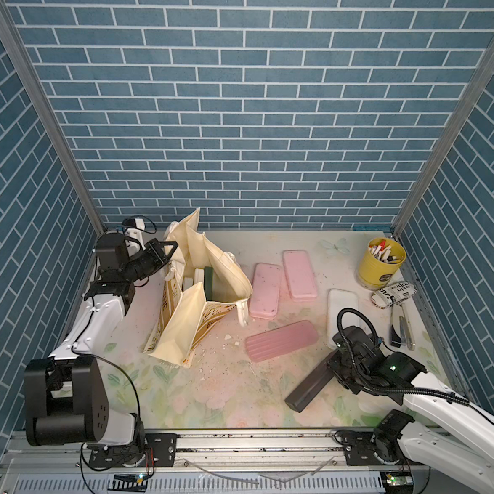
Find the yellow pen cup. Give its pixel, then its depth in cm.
(382, 257), 101.6 cm
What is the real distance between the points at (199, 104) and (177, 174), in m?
0.260
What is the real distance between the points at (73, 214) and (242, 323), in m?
0.725
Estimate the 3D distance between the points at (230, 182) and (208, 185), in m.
0.078
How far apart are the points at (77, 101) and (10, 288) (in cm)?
54.5
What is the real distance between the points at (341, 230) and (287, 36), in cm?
72.0
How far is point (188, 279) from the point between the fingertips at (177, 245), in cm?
16.7
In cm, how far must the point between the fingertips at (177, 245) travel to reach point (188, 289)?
17.5
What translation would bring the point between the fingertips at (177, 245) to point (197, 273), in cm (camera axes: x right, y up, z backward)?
3.4, -8.5, -15.0
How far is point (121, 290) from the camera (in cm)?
62.8
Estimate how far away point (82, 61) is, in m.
0.806
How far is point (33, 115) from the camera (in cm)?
86.8
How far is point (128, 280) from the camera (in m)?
0.673
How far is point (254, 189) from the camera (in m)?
1.124
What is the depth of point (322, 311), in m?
1.004
